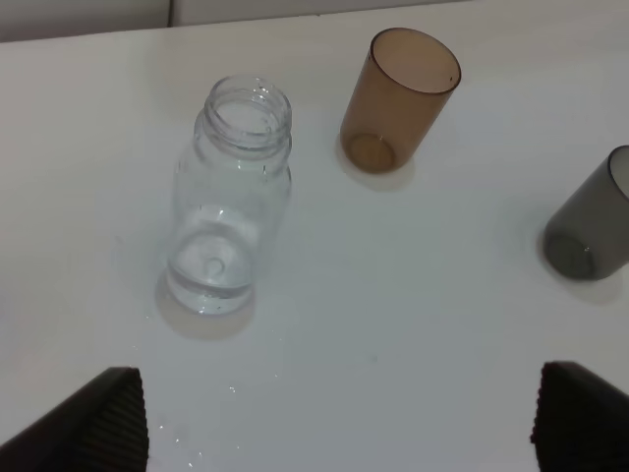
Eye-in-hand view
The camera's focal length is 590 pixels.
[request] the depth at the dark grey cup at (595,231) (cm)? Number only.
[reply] 39.3
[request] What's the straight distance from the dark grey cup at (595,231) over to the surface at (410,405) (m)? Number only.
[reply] 0.171
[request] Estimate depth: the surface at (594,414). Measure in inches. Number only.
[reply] 3.8
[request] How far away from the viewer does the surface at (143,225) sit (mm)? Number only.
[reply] 354
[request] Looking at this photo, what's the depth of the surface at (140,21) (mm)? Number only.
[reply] 459
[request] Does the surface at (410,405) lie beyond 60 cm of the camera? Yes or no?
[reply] no
